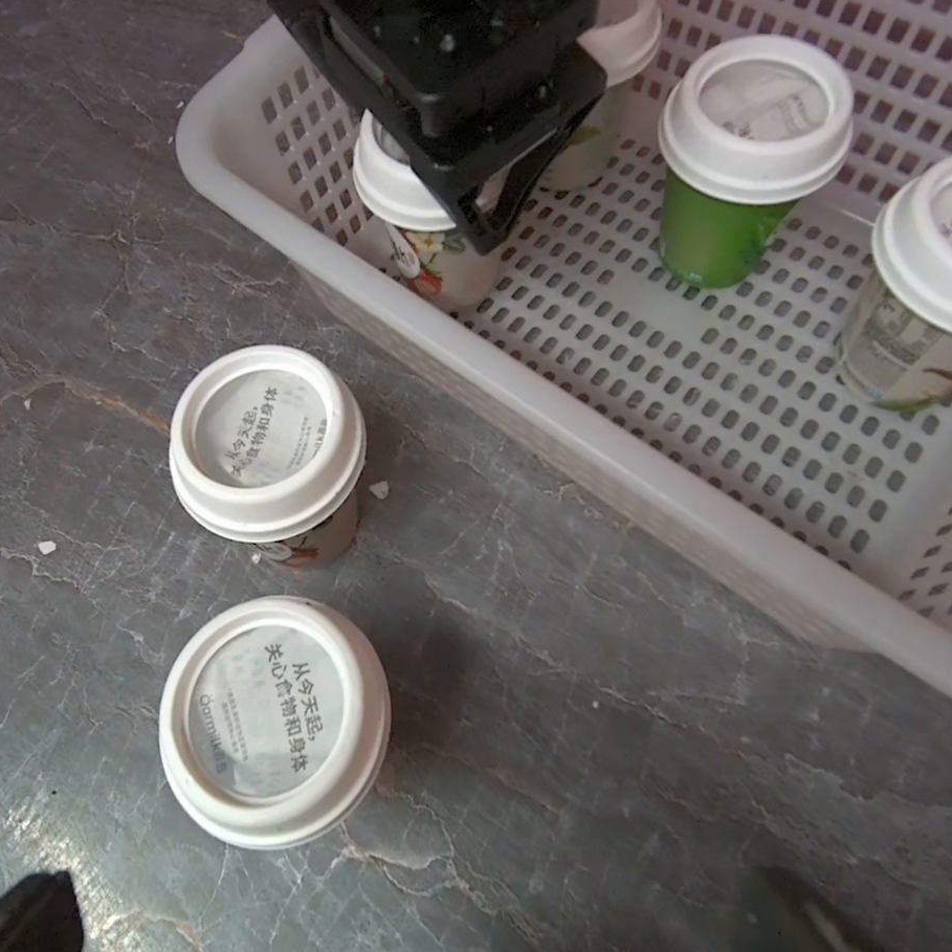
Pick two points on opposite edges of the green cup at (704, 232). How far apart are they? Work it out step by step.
Physical span ≈ 4.5 cm
Edge pixels: (661, 221), (764, 248)
Apparent span = sqrt((764 - 661)^2 + (248 - 221)^2) = 106 px
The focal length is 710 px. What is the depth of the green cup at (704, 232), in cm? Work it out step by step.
Depth = focal length * physical span / apparent span = 710 * 4.5 / 106 = 30.1 cm
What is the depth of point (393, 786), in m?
0.275
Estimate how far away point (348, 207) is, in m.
0.353
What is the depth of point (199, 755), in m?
0.215
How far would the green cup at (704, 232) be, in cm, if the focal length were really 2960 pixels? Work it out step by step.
Depth = focal length * physical span / apparent span = 2960 * 4.5 / 106 = 125.7 cm
